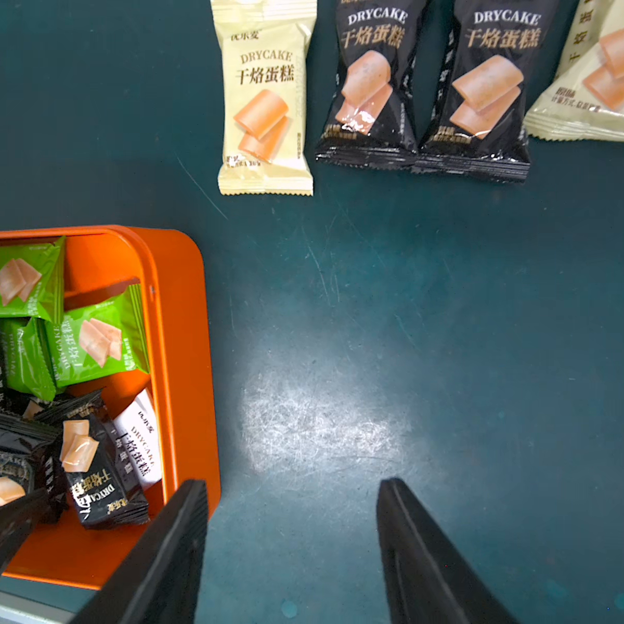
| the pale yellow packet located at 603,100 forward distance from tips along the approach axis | 5 in. |
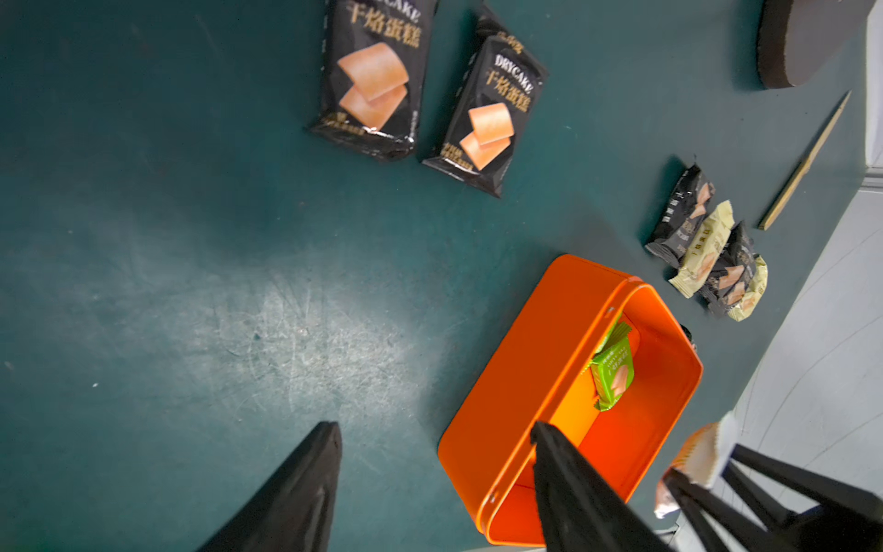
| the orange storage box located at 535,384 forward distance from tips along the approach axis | 3 in. |
